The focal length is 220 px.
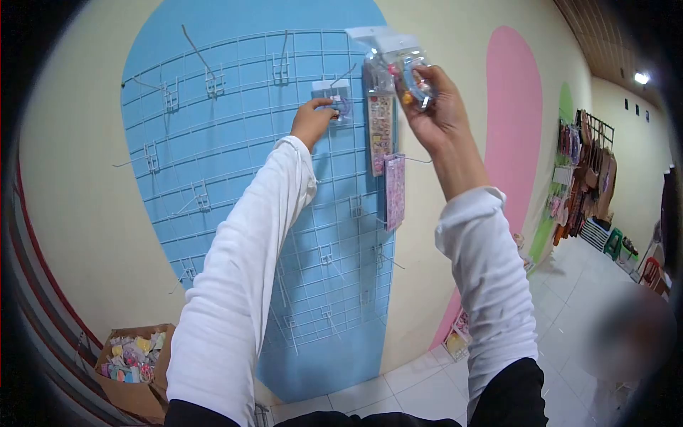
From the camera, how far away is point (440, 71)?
0.609 feet

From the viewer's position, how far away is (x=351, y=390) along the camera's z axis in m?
1.11

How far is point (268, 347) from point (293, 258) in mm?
404

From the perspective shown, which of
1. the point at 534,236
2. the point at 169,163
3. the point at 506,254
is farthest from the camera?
the point at 534,236

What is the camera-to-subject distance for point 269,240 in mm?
235

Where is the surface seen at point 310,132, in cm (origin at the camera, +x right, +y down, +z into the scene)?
(-4.8, -13.2, 30.7)

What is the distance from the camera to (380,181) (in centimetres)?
55.7

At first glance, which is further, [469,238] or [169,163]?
[169,163]

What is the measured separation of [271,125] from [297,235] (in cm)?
27.1

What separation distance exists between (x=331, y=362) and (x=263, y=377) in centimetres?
32.3

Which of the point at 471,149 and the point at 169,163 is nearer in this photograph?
the point at 471,149

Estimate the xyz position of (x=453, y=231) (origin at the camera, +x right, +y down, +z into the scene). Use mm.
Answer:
(122, 12, 221)

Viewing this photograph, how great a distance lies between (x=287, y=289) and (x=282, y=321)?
14.2 cm

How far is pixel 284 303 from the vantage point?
616mm

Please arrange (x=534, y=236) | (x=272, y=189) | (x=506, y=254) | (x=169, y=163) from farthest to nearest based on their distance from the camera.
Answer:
(x=534, y=236), (x=169, y=163), (x=272, y=189), (x=506, y=254)

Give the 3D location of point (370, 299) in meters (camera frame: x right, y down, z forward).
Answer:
(0.098, 0.282, 0.746)

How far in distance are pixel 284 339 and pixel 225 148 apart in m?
0.64

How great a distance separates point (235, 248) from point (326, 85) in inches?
14.52

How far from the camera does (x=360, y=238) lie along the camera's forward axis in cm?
61.4

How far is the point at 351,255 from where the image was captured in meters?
0.63

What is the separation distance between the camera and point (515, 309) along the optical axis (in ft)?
0.56

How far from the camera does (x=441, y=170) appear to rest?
21.7 cm

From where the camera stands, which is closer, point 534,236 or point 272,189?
point 272,189
